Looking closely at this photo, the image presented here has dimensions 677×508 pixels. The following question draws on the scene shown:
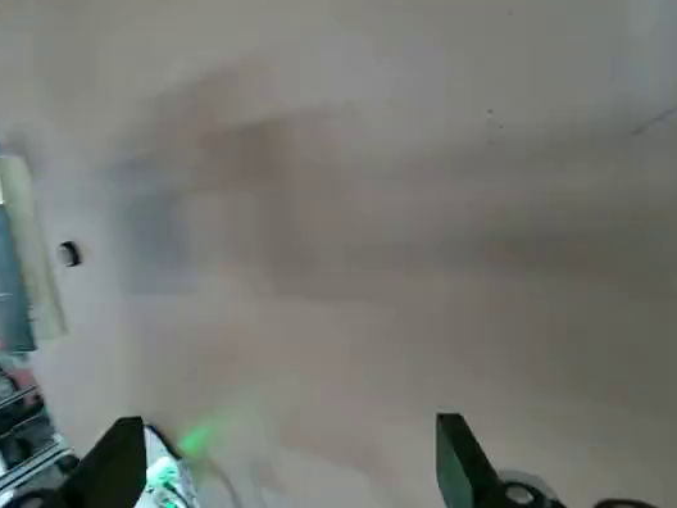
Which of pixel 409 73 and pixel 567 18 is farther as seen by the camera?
pixel 409 73

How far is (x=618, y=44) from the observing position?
38.3 cm

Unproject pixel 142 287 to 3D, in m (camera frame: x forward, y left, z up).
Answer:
(0.939, 0.375, -0.065)

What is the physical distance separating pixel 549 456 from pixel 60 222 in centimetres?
102.5

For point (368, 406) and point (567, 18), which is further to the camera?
point (368, 406)

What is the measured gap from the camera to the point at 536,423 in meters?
0.533

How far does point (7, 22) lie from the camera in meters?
0.928

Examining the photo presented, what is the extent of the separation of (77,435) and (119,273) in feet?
2.541

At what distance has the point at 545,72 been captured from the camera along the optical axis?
41.9cm

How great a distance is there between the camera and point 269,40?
575mm

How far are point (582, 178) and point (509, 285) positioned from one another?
125 millimetres

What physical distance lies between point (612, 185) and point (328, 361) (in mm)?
421

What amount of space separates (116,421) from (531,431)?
106.4 centimetres

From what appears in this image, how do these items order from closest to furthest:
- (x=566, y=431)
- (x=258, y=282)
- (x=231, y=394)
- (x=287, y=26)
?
(x=566, y=431), (x=287, y=26), (x=258, y=282), (x=231, y=394)

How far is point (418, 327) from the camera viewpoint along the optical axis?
58.3 centimetres

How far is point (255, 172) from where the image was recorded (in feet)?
2.160

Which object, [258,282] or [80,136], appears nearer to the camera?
[258,282]

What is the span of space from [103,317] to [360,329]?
2.338 feet

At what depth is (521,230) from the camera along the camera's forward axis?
476 mm

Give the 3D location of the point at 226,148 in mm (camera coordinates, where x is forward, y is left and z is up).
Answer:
(677, 155, 146)

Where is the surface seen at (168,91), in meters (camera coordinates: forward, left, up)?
(0.712, 0.249, 0.238)

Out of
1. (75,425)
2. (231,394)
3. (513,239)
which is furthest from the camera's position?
(75,425)

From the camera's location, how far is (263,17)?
570 mm
